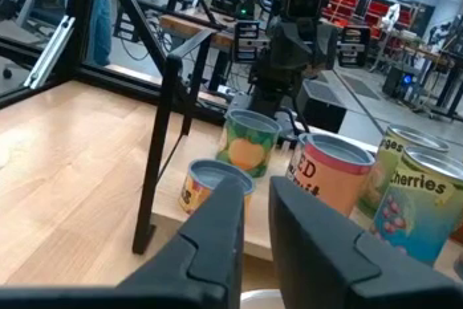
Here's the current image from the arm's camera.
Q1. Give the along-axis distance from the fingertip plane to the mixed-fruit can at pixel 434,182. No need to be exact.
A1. Around 242 millimeters.

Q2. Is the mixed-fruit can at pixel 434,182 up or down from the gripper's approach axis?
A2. Down.

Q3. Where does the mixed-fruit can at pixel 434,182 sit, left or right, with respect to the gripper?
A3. Right.

